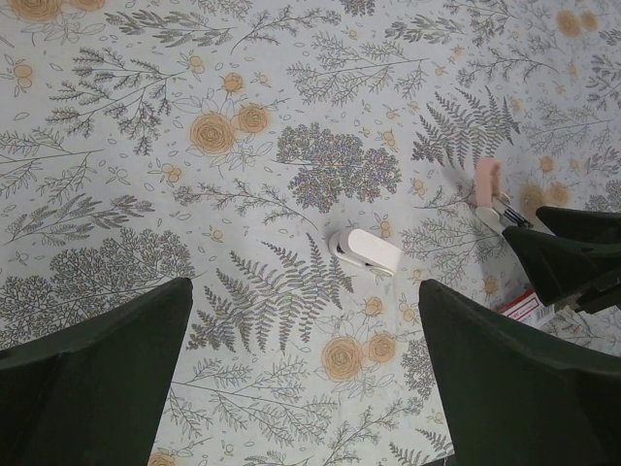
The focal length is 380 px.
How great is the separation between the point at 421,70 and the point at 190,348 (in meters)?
0.37

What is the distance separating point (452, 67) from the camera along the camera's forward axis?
1.418ft

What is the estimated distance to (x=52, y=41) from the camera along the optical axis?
1.040ft

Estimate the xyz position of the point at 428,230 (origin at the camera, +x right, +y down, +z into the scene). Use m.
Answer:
(0.120, -0.008, 0.392)

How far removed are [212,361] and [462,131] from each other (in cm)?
35.4

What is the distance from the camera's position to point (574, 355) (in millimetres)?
74

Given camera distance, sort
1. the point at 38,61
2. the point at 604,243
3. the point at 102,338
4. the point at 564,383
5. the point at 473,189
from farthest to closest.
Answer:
the point at 473,189, the point at 604,243, the point at 38,61, the point at 102,338, the point at 564,383

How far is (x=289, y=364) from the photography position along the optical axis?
1.093 ft

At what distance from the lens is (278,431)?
0.32 metres

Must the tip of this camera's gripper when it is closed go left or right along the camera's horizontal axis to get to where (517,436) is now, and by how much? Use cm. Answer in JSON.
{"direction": "right", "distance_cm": 4.7}

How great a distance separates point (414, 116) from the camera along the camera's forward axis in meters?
0.41

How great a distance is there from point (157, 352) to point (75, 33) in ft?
1.10

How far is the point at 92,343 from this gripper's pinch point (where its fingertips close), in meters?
0.08

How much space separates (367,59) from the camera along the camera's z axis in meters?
0.40

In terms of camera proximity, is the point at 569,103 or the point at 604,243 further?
the point at 569,103

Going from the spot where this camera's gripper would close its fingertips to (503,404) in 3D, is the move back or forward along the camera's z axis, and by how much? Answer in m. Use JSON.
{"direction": "back", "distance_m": 0.064}

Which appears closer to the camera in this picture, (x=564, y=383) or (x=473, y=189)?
(x=564, y=383)

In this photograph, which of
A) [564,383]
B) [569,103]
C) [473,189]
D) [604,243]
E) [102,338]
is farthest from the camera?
[569,103]

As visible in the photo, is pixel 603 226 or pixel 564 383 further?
pixel 603 226

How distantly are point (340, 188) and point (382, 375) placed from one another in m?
0.18

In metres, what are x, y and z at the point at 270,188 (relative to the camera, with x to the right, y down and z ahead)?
(-0.039, -0.046, 0.351)

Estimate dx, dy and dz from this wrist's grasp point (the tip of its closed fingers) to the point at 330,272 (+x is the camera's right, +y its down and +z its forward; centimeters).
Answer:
(2.0, 1.4, 20.7)

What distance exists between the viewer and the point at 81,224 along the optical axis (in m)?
0.30

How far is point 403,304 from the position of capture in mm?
372

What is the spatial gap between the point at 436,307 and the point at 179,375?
24.9 cm

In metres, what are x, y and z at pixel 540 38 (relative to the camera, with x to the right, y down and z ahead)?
(0.294, -0.257, 0.479)

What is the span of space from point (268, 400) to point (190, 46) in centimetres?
32.9
